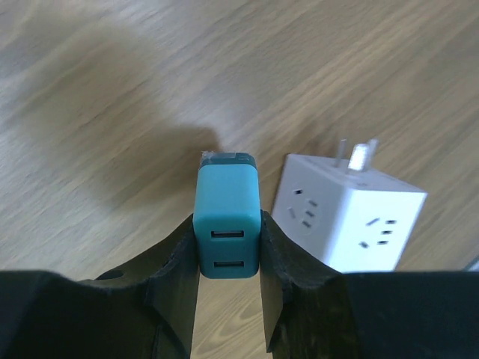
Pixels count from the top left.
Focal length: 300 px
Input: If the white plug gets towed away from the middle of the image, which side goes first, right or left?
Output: right
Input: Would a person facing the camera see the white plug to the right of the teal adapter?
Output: no
